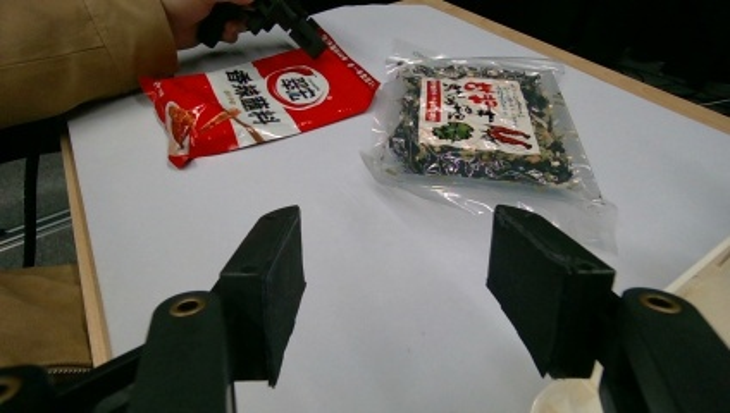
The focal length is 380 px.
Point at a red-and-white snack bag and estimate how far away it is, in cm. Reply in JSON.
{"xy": [229, 109], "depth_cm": 36.1}
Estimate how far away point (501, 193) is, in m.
0.275
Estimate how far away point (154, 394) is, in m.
0.048
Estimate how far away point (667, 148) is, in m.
0.327
